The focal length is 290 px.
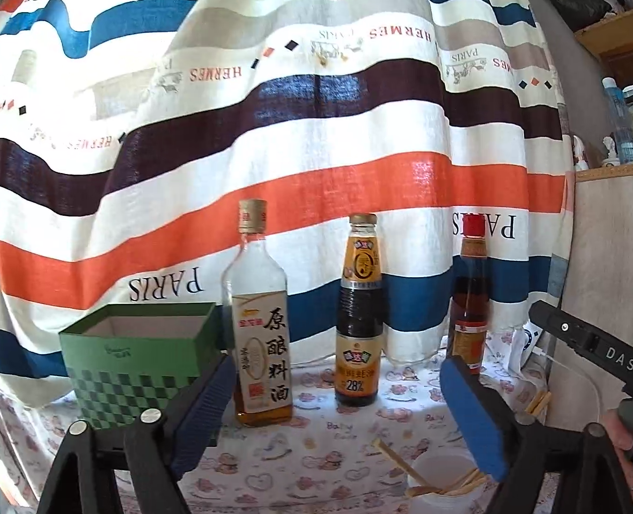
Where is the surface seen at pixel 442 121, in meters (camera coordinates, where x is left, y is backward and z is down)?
(-0.150, -0.301, -0.170)

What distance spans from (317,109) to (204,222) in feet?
0.65

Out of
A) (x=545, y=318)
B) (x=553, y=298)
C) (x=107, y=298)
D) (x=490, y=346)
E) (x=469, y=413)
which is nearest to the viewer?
(x=469, y=413)

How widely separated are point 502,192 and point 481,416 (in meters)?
0.38

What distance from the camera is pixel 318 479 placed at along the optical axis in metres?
0.29

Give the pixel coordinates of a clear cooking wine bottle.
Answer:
(261, 316)

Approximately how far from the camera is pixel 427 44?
282 millimetres

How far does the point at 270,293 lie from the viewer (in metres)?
0.29

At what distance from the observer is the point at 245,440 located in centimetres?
27.4

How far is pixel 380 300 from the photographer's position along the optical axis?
33.5 centimetres

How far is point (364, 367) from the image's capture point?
0.33 metres

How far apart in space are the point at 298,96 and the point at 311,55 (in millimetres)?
70

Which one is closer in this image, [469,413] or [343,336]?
[469,413]

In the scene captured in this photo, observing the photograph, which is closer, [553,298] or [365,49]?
[365,49]

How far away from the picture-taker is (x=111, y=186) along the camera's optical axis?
10.22 inches

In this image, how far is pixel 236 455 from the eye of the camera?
0.27 metres

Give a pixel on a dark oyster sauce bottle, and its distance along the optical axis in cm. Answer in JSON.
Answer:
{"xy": [357, 311], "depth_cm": 33.2}

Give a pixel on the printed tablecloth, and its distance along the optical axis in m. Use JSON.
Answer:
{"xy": [289, 452], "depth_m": 0.286}

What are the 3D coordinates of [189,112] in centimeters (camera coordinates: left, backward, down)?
(15.4, -29.1, -17.5)

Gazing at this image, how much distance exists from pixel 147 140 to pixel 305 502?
49.5 cm

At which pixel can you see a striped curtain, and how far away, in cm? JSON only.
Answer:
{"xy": [289, 128], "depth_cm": 31.4}
